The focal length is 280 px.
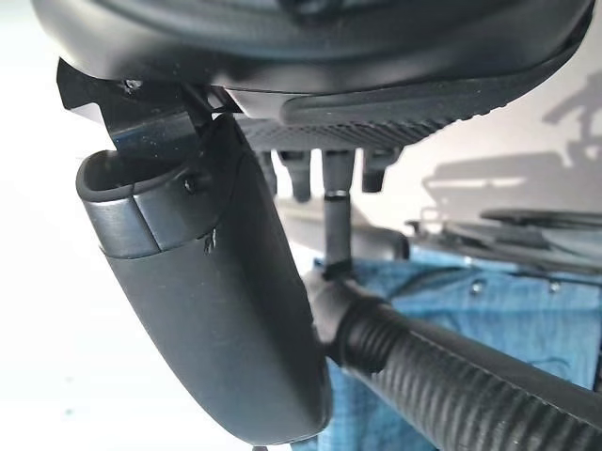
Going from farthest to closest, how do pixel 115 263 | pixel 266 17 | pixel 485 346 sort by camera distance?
pixel 485 346, pixel 115 263, pixel 266 17

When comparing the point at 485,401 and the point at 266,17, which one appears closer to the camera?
the point at 266,17

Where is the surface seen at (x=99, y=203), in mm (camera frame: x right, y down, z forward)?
(-40, -6, 57)

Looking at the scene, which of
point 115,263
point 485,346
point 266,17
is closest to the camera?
point 266,17

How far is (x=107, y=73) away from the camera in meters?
0.053

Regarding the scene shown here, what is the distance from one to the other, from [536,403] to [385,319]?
0.057 m

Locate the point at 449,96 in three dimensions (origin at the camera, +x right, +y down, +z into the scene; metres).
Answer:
(0.032, -0.030, 0.061)

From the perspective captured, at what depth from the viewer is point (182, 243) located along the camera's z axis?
0.206ft

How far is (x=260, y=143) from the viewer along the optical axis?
10.4 centimetres

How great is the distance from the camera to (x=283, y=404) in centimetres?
9.0

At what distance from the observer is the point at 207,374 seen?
0.268 feet

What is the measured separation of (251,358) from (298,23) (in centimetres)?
7.8

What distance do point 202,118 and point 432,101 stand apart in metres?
0.050

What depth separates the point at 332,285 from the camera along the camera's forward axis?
5.72 inches

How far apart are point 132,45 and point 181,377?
0.081 metres

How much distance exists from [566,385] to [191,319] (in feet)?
0.305

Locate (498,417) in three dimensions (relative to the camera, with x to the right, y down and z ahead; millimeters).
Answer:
(49, 45, 70)

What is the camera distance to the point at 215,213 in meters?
0.064

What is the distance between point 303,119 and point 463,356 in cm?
8.3

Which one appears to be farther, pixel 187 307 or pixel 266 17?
pixel 187 307

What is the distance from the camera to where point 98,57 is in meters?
0.050

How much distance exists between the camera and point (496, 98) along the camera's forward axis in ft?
0.201
